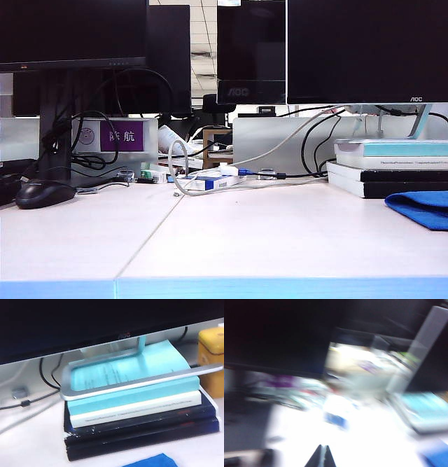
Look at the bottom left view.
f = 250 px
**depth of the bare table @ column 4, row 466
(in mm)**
About 497 mm.

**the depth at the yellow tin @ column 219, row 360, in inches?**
About 20.5 in.

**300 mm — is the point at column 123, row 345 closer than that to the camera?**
No.

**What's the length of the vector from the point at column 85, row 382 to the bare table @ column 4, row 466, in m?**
About 0.233 m.

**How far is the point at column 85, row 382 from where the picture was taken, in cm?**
About 53.0 cm.

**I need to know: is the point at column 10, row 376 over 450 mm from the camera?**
Yes.

